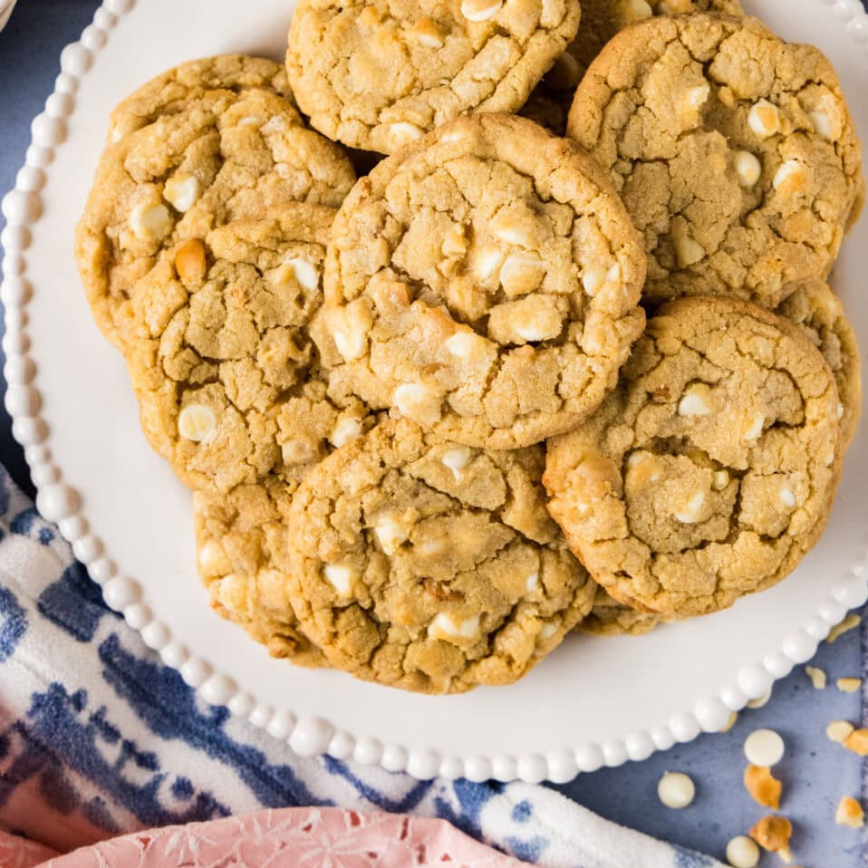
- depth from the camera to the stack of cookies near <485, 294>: 20.1 inches
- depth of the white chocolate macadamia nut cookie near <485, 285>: 20.1 inches
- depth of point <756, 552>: 21.0 inches
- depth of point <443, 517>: 21.1 inches
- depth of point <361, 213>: 20.2 inches
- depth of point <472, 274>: 20.2 inches
